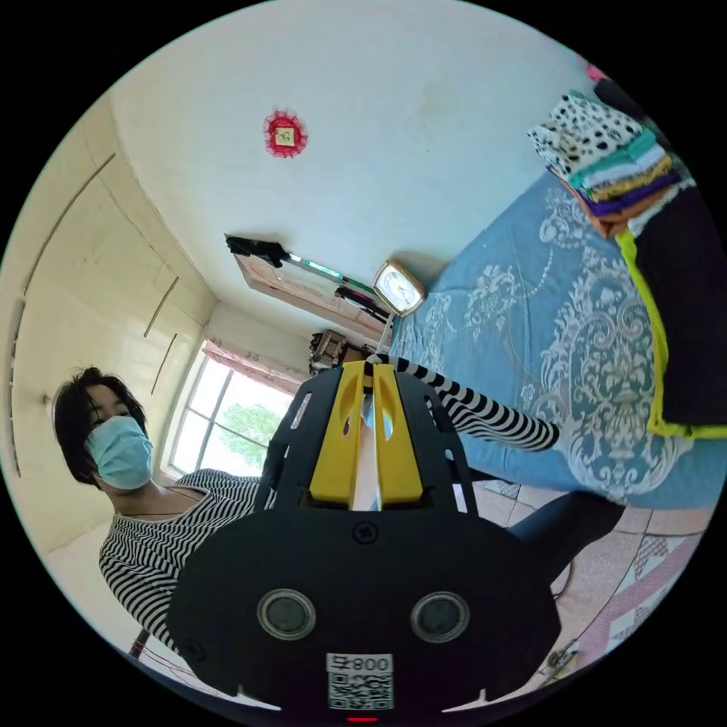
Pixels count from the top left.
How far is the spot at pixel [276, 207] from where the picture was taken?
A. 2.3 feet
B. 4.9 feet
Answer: B
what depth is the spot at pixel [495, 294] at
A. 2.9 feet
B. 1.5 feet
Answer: A
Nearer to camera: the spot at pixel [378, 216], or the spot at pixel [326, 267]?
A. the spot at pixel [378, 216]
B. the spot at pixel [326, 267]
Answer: A
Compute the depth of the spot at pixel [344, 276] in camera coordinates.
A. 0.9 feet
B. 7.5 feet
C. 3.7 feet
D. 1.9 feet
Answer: B
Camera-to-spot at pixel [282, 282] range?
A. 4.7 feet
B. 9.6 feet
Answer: B
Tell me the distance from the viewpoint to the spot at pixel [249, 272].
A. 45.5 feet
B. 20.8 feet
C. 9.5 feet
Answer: C
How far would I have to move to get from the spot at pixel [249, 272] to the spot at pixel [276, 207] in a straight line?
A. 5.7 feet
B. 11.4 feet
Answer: A
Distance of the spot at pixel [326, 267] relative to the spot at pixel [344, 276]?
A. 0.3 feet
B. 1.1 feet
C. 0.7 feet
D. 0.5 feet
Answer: C
